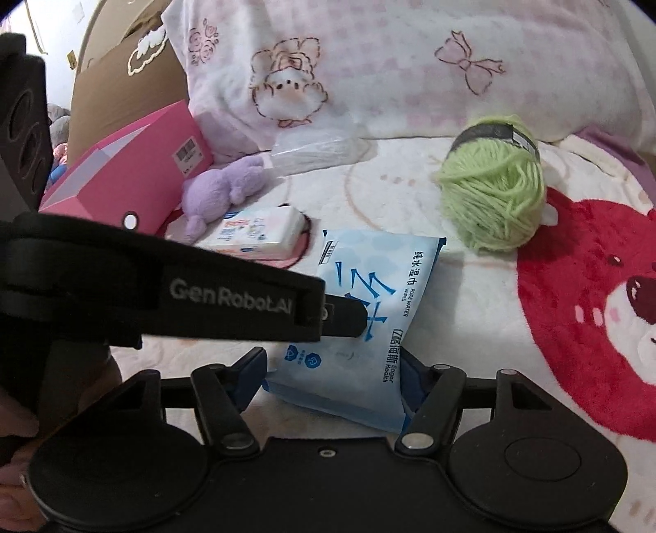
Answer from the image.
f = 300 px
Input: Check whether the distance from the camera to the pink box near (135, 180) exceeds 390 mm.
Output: No.
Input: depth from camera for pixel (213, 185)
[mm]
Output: 292
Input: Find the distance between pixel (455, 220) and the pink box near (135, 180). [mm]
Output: 309
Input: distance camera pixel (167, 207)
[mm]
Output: 315
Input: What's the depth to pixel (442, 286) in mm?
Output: 181
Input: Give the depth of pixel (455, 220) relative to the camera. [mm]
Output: 179
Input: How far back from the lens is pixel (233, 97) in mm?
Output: 323
